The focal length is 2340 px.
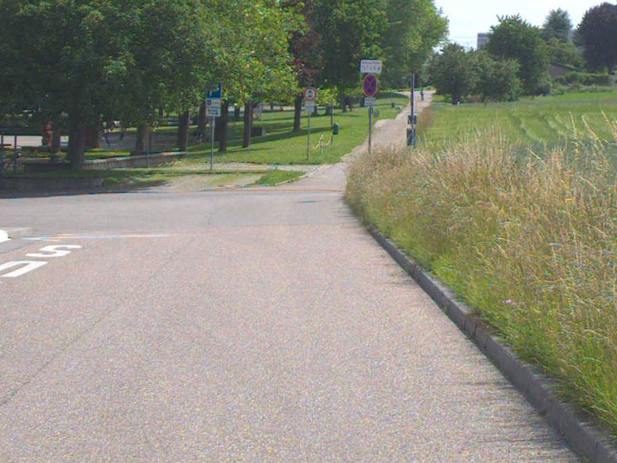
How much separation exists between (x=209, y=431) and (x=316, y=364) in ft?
12.8

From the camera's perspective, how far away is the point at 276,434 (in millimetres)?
11963

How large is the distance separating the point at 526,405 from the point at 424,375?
1.82 metres

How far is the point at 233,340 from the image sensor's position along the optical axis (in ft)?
58.2

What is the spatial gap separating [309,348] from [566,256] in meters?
3.02

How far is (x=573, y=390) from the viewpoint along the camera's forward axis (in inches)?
492

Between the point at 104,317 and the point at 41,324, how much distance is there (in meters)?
1.02

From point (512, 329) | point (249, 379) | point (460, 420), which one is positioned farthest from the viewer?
point (512, 329)

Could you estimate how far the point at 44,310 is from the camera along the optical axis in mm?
20912

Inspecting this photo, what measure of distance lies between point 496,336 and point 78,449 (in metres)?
6.63

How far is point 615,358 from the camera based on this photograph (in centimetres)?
1129

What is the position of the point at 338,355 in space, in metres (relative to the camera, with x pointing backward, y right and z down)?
(-16.29, 0.21, 0.86)

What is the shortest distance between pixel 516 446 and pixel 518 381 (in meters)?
3.10

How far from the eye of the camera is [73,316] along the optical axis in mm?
20024

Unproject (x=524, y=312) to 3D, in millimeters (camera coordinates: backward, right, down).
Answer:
(-16237, 1497, 554)

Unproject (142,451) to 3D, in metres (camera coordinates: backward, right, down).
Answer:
(-11.33, -0.80, 1.05)

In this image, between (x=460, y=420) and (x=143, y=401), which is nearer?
(x=460, y=420)

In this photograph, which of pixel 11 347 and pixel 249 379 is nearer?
pixel 249 379

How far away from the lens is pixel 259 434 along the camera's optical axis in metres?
12.0

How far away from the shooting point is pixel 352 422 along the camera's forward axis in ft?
40.7

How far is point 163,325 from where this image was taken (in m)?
19.2

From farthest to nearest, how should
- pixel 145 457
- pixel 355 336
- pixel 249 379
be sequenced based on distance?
pixel 355 336
pixel 249 379
pixel 145 457
